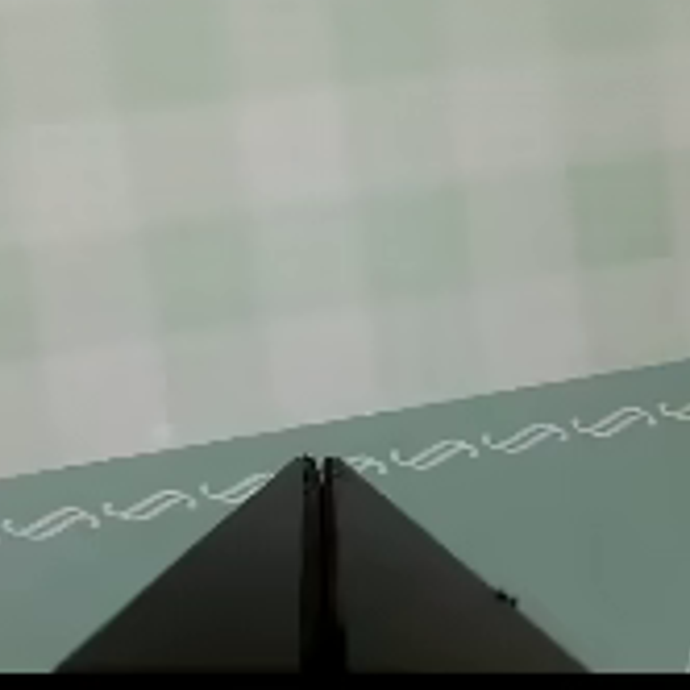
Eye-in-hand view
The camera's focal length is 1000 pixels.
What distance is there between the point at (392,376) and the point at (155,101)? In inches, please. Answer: That's roughly 5.0 in.
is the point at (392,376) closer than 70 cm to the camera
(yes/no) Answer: Yes.
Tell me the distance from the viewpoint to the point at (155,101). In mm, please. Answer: It's roughly 338 mm from the lens.
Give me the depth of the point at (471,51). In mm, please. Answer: That's 353 mm.
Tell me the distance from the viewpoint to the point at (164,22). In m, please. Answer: 0.336 m, roughly.
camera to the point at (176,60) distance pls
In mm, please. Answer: About 338 mm.
